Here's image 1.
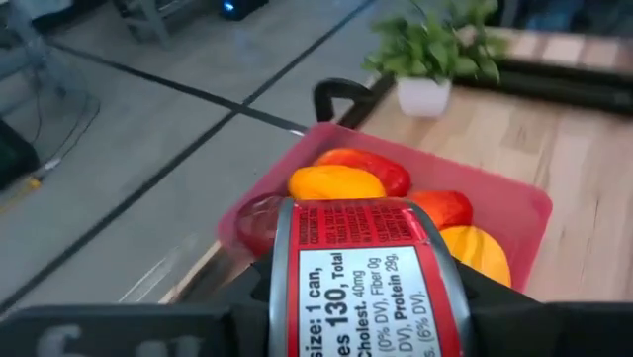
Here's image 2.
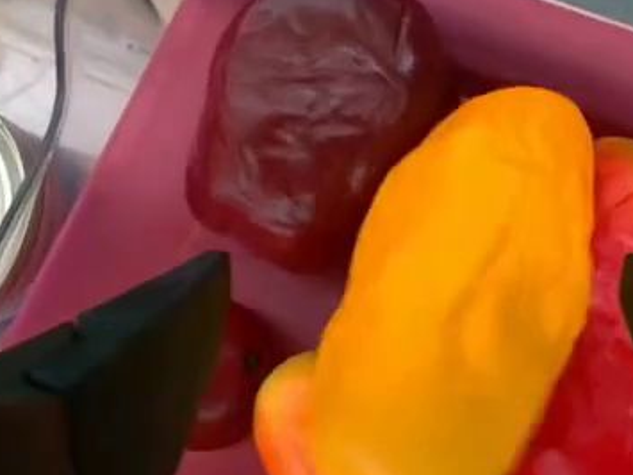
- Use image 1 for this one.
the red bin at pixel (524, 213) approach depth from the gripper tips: 15.7 cm
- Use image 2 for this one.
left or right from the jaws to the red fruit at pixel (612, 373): Right
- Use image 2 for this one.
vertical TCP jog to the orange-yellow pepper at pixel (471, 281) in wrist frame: 0.8 cm down
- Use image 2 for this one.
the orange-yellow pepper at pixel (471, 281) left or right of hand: Right
